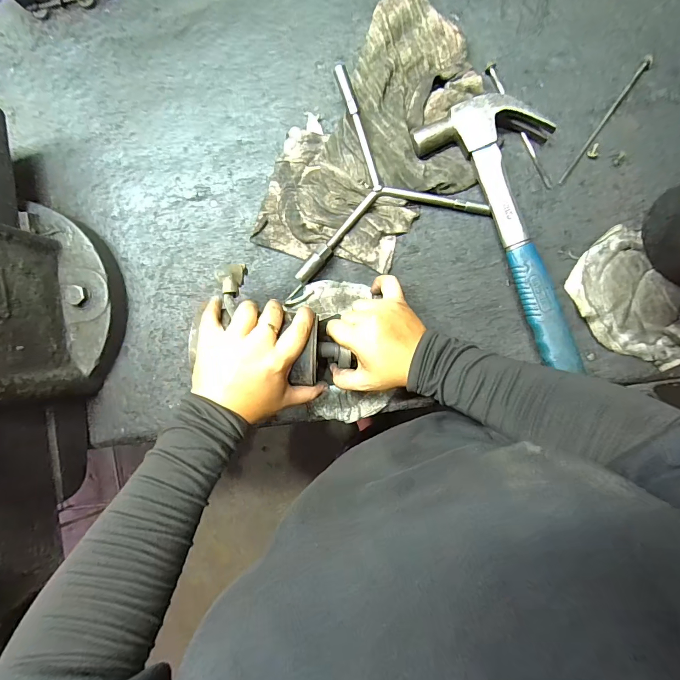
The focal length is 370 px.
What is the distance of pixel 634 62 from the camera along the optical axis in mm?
381

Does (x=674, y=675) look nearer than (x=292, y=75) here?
Yes

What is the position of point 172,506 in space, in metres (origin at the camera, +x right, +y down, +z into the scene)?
(-0.131, 0.130, 0.287)

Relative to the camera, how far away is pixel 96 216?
458 millimetres

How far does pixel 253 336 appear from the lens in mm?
333

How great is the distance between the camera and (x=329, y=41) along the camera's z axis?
42.5 centimetres

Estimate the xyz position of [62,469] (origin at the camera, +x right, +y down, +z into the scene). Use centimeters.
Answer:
(-31.4, 14.7, 41.5)

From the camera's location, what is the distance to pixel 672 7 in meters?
0.380

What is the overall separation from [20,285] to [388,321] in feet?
1.240

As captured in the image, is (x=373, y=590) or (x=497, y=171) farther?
(x=497, y=171)

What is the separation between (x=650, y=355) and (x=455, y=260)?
222 millimetres

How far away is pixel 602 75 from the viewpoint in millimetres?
388

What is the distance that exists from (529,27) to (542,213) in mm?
199

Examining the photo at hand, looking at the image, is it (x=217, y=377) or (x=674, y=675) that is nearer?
(x=674, y=675)

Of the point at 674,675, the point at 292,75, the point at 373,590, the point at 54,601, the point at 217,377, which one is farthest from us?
the point at 292,75

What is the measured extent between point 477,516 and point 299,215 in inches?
13.64

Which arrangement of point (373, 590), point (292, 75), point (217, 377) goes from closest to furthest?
point (373, 590)
point (217, 377)
point (292, 75)

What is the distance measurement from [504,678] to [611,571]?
0.181 feet

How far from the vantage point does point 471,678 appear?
5.12 inches

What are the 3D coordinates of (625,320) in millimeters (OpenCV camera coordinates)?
(293, -20, 377)

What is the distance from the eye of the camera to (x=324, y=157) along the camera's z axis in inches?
16.06

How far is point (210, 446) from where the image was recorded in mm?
314

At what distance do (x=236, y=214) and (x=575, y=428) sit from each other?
1.332 feet
